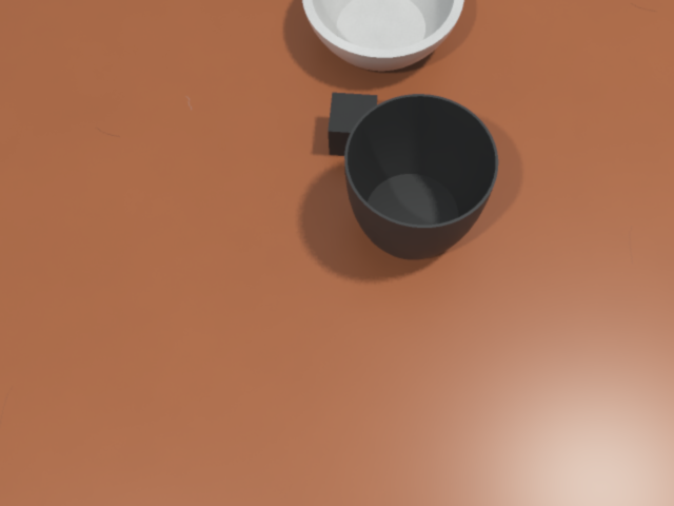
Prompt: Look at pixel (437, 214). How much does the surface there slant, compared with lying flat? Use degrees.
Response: 0

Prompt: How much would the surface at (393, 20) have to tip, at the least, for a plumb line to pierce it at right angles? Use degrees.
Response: 0

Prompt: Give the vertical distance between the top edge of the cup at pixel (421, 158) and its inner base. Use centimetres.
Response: 5

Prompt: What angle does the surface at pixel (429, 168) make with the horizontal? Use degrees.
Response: 71

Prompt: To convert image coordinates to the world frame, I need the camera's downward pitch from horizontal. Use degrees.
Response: 67

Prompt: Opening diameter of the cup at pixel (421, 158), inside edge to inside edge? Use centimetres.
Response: 6

